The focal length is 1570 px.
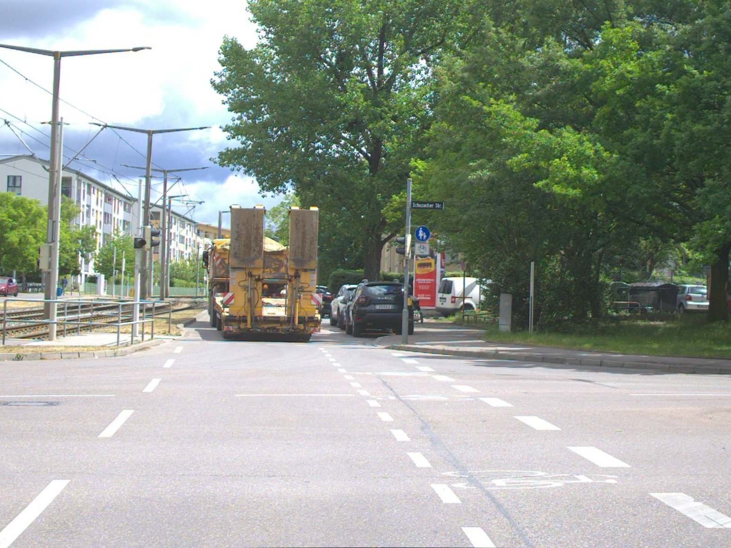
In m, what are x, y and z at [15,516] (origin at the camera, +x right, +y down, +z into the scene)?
(-2.13, 1.46, 9.52)

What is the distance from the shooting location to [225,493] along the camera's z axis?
10.7m

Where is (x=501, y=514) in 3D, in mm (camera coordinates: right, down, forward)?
(862, 1512, 9892)

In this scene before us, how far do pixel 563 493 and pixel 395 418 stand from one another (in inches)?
231

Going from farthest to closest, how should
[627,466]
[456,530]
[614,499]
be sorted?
[627,466] → [614,499] → [456,530]

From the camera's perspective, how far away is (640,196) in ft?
121

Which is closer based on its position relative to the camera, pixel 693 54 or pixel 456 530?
pixel 456 530

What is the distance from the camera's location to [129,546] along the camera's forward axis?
8.56 m

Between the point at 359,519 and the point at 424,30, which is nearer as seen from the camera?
the point at 359,519

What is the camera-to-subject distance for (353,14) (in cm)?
7506

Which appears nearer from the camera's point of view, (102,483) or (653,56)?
(102,483)

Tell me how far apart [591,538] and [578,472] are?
3036mm

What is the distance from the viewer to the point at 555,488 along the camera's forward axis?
1120cm

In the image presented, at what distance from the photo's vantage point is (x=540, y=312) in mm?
44151

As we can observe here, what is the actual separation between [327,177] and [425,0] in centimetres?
987

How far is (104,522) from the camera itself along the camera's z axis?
30.6 ft

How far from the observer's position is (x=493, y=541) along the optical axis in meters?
8.96

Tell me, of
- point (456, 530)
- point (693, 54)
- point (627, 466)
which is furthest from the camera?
point (693, 54)

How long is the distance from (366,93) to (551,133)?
3192cm

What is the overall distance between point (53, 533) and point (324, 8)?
225ft

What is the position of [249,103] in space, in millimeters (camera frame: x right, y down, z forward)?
(-5774, -8397, 77653)

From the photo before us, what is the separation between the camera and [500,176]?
4018 centimetres

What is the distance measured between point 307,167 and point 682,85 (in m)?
39.9
